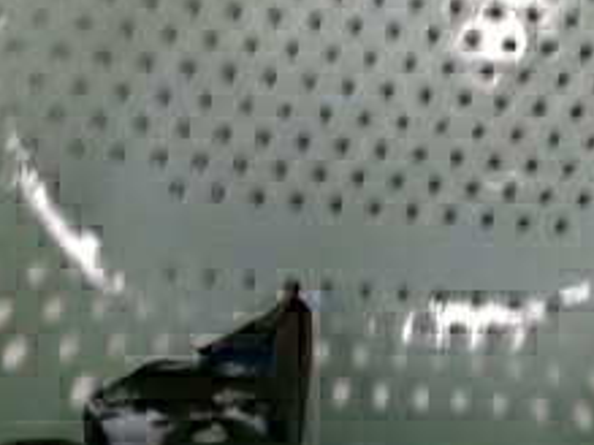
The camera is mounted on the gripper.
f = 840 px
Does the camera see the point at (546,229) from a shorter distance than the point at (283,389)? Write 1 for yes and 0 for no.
0
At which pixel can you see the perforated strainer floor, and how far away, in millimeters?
(408,128), 190 mm
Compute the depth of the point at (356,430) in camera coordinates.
It's roughly 195 mm from the lens.
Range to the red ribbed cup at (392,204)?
I can't answer that: there isn't a red ribbed cup in the photo.
